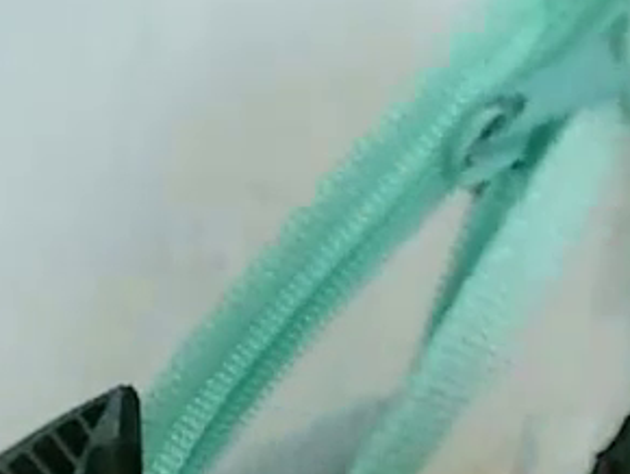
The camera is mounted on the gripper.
### Find the depth of the spot at pixel x=594, y=370.
30.3 cm.

### Looking at this photo, what's the depth of the spot at pixel x=398, y=362?
33.0 cm.

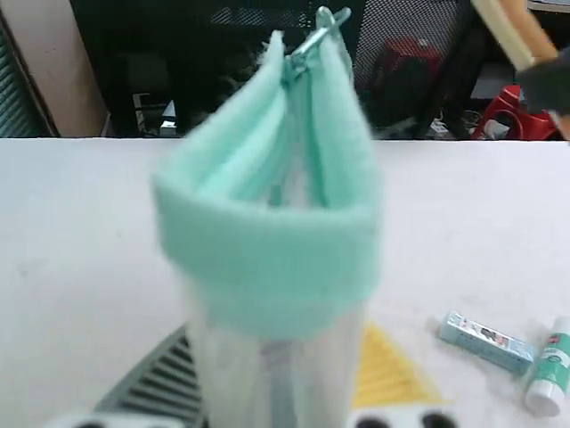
### Find the depth of the small teal box seen at x=485, y=339.
26.9 cm.

### Looking at this photo, what's the depth of the glue stick seen at x=548, y=367?
25.5 cm.

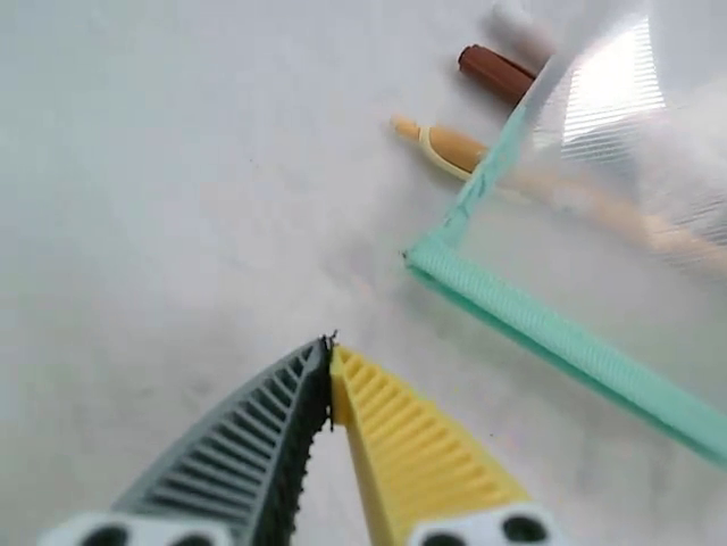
### Find the depth of the brown cap seen at x=498, y=72.
19.0 cm.

### Looking at this photo, what's the depth of the spot at pixel x=219, y=127?
20.7 cm.

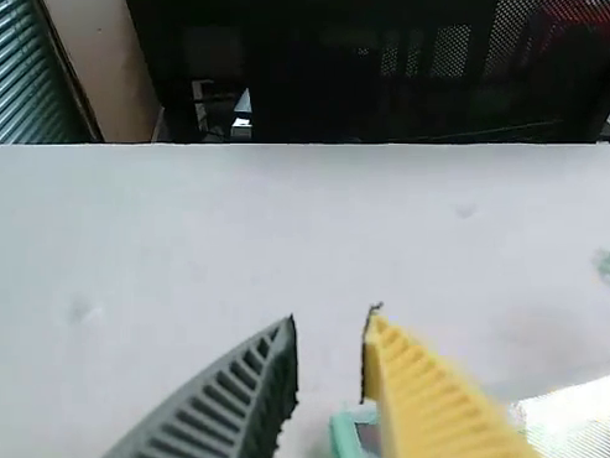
### Find the depth of the white table seen at x=182, y=227.
40.2 cm.

### Looking at this photo, what's the depth of the spot at pixel x=165, y=396?
29.4 cm.

